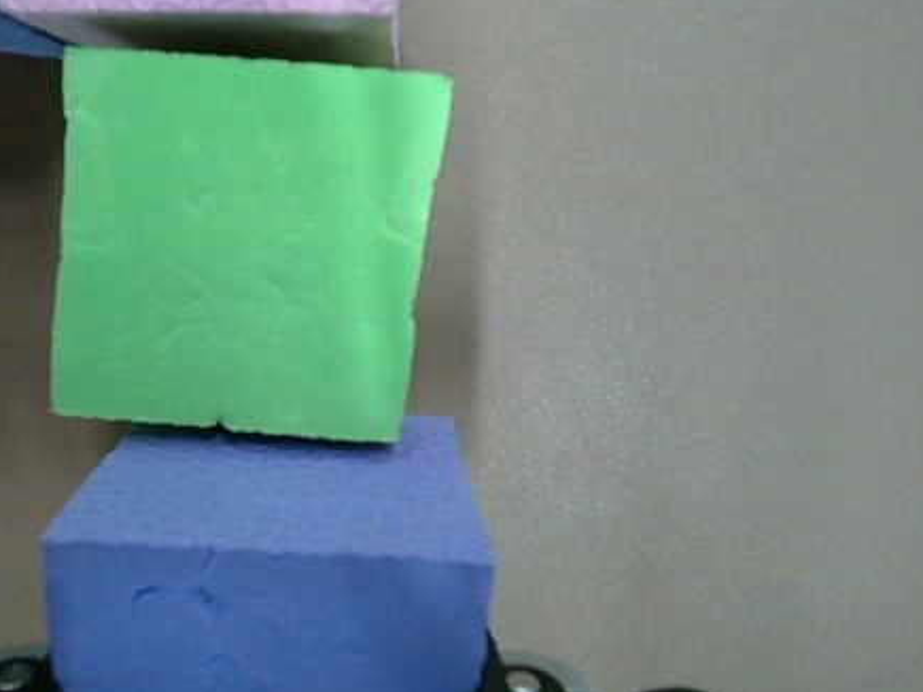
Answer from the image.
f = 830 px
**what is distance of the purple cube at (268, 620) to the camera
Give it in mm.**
110 millimetres

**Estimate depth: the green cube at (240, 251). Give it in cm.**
12.4 centimetres

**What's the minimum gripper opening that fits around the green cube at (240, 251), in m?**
0.055 metres

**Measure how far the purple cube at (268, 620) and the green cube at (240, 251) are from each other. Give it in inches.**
2.1 inches

